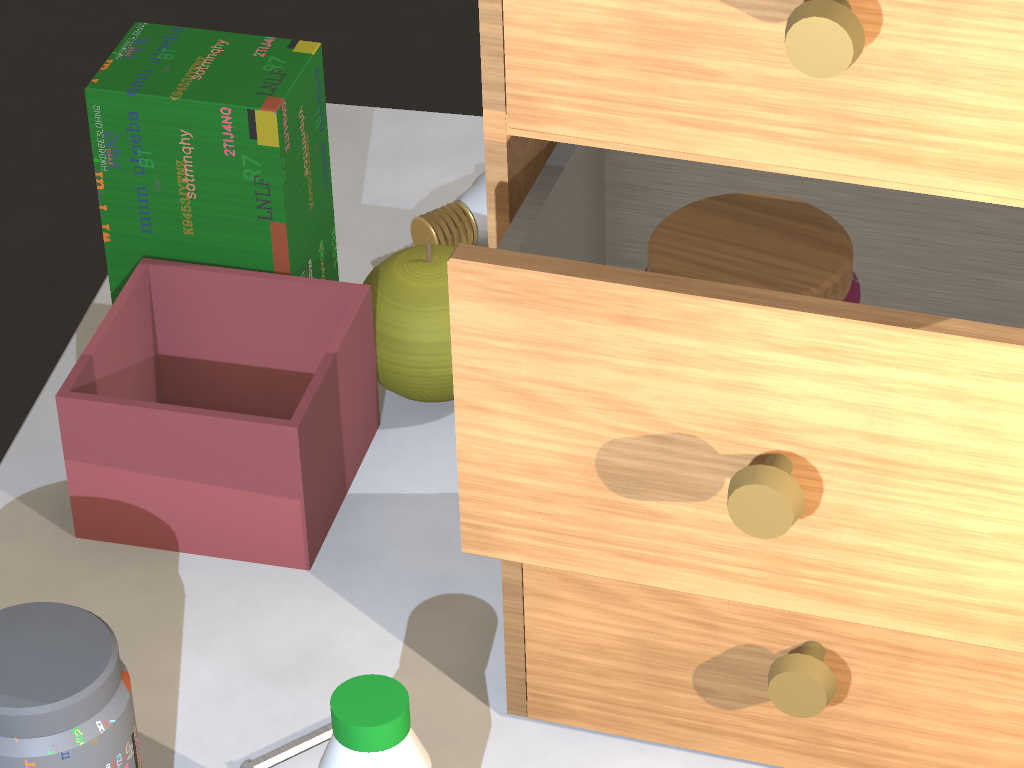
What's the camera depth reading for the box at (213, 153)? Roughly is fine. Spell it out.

One hundred forty-three centimetres.

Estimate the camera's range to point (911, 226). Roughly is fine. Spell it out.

One hundred twenty-one centimetres.

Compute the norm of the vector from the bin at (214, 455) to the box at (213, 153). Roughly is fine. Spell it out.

Fifteen centimetres.

